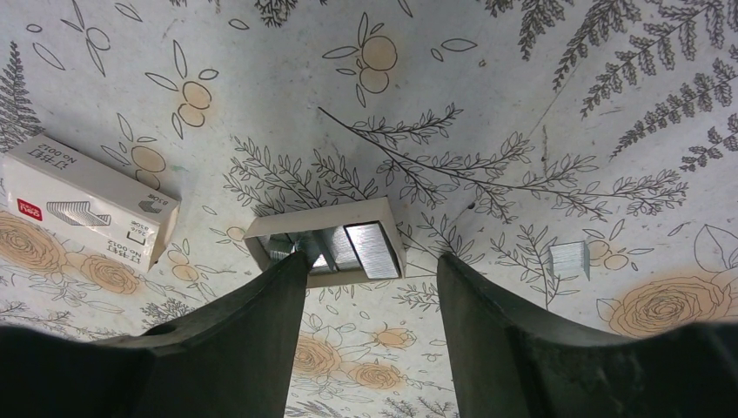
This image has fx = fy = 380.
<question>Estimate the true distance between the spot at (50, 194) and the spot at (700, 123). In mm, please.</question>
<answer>212 mm</answer>
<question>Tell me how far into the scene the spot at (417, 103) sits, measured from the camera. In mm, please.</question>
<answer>114 mm</answer>
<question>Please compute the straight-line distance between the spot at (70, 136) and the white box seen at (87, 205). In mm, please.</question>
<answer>27 mm</answer>
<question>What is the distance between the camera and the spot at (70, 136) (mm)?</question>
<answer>137 mm</answer>
